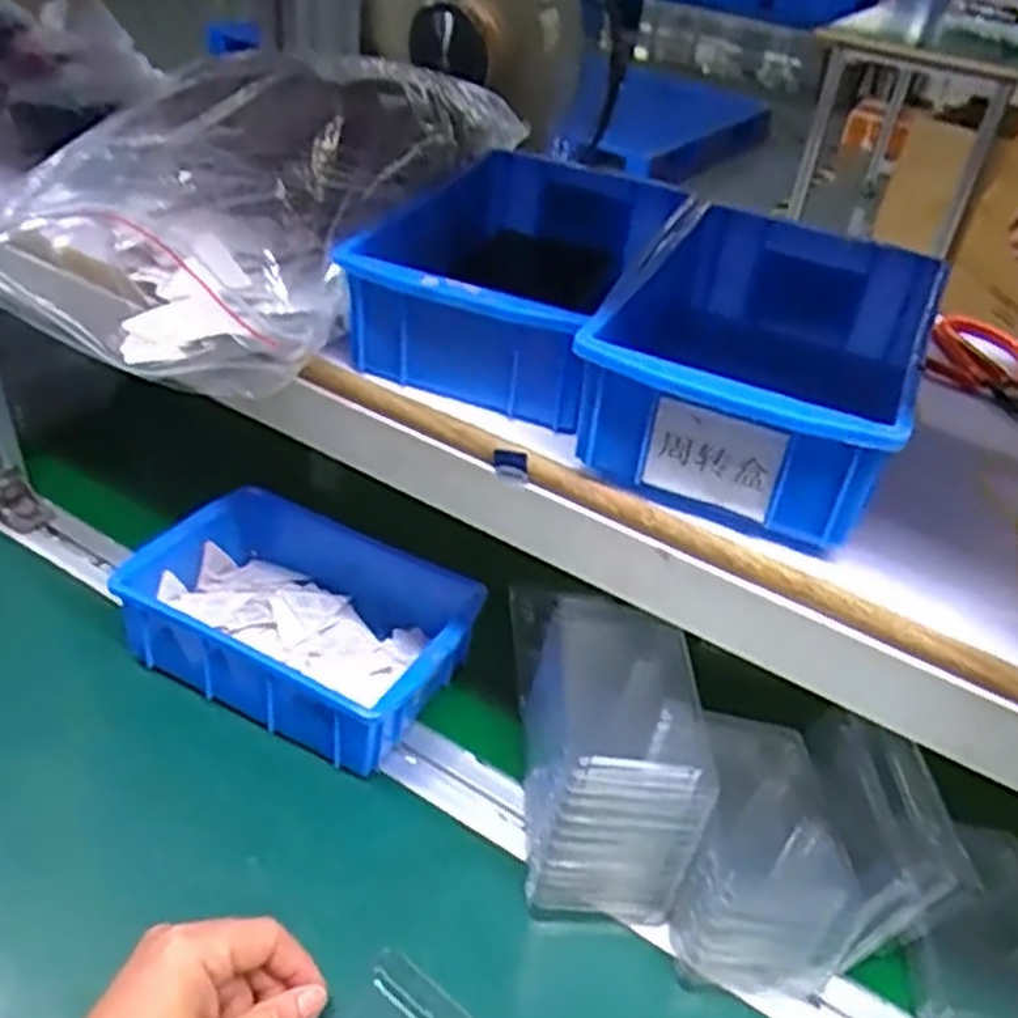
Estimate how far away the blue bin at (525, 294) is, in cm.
51.0
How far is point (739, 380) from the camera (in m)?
0.411
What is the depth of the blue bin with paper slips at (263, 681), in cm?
61.5
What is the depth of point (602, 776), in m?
0.485
